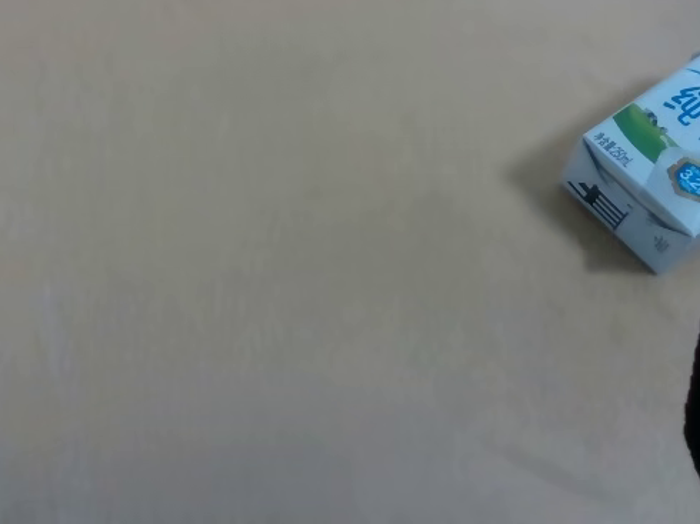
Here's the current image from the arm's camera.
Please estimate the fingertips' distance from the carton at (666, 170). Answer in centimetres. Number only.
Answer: 29.7
